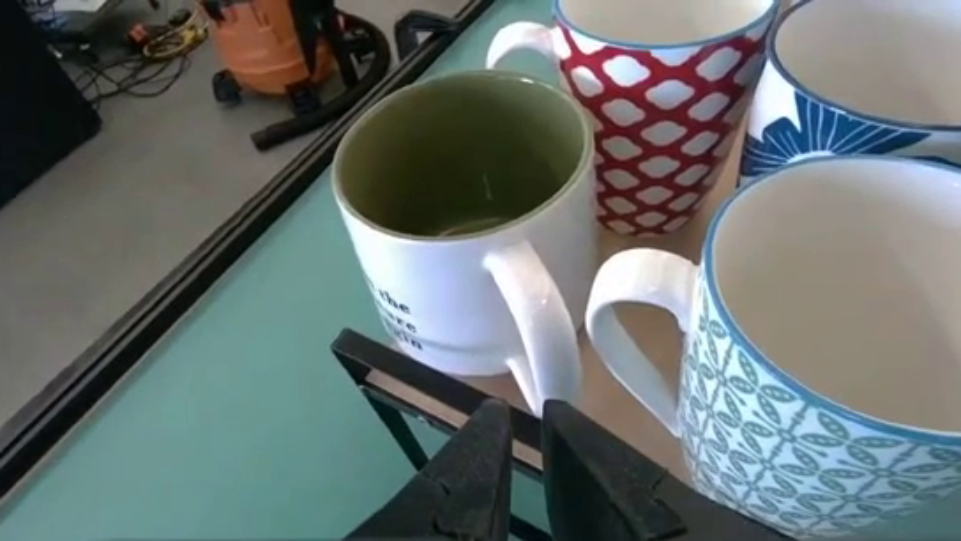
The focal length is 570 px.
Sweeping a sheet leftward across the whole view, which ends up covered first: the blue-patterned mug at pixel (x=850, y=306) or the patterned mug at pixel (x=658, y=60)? the blue-patterned mug
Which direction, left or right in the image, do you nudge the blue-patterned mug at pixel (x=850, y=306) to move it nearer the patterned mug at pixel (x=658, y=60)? left
